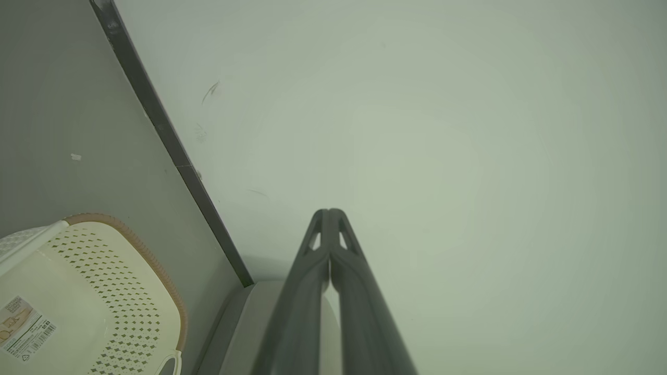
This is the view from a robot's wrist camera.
Input: Between the point at 368,95 and the point at 516,201, which is further from where the shot was taken?
Output: The point at 516,201.
Input: Looking at this photo, what's the depth of the wall near 468,130?
Output: 51.7 centimetres.
Input: Which sits in front relative to the camera, the point at 299,182 or the point at 563,353?
Output: The point at 299,182.
Input: Judging from the image, how far is the point at 516,201 from the wall near 468,130?
Output: 23.2 centimetres.
